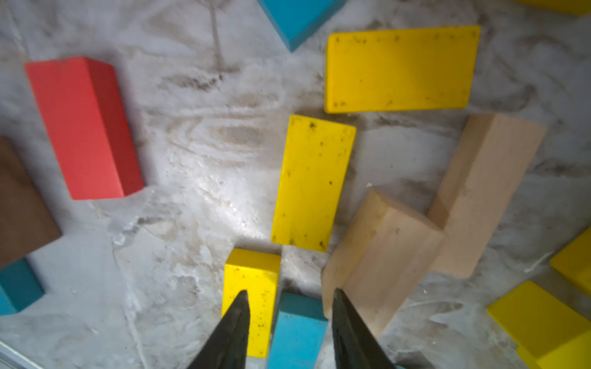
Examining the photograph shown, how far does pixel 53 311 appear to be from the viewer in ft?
0.471

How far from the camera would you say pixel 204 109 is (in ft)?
0.343

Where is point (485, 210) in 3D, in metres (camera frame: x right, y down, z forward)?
(0.092, 0.012, 0.097)

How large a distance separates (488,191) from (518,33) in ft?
0.216

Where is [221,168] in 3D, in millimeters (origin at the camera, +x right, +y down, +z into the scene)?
(-38, -8, 112)

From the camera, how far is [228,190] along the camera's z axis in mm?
115

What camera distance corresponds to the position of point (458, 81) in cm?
8.4

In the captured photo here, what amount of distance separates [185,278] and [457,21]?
0.191 meters

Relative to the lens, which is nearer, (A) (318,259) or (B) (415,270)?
(B) (415,270)

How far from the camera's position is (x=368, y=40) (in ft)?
0.268

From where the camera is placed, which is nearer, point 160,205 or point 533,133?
point 533,133

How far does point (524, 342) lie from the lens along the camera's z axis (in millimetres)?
108

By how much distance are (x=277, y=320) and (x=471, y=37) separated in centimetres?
15.5

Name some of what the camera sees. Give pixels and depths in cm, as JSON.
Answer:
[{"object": "teal wooden block", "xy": [297, 322], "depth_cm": 12.0}, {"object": "short yellow bar", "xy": [252, 275], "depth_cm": 11.2}, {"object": "marbled grey tabletop", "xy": [199, 178], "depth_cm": 11.4}]

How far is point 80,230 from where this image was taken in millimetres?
126

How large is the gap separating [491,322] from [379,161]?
12.5cm

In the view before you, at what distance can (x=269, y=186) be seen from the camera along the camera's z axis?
11.4cm

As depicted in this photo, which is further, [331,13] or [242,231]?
[242,231]
